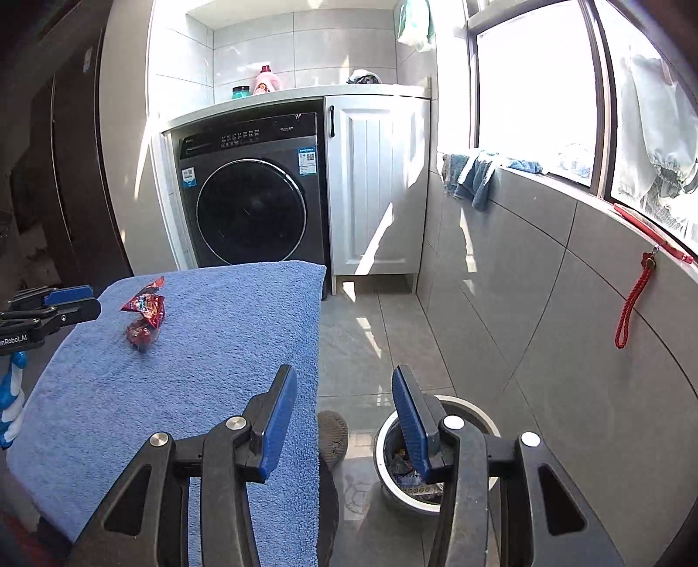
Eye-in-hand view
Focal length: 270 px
- which nearer the spot at pixel (422, 155) vs the spot at pixel (388, 254): The spot at pixel (422, 155)
- depth at the spot at pixel (405, 190): 101.0 cm
- the spot at pixel (322, 307) camera range: 124.0 cm
- camera proximity the spot at pixel (242, 426) vs the spot at pixel (304, 452): The spot at pixel (242, 426)
- Distance (the spot at pixel (405, 190), the spot at pixel (322, 307)): 63.6 cm
